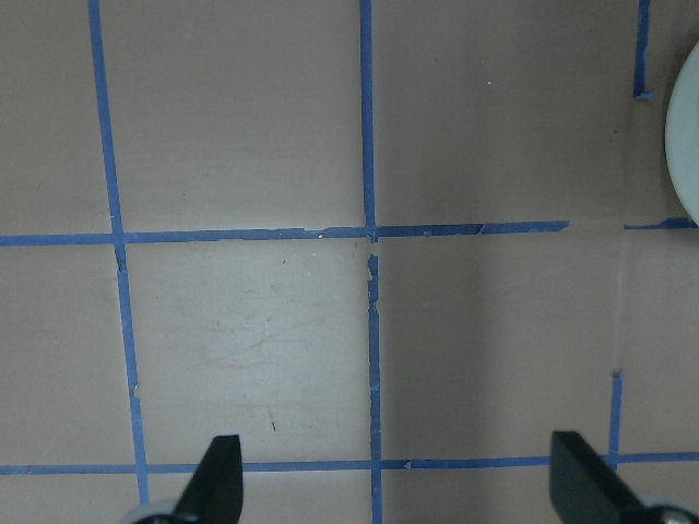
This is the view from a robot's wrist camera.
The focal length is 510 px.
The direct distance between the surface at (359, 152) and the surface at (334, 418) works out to 26.7 centimeters.
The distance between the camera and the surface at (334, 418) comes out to 51.6 centimeters.
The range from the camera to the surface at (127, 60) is 45.8 centimeters.
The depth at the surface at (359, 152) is 47.0 centimeters.
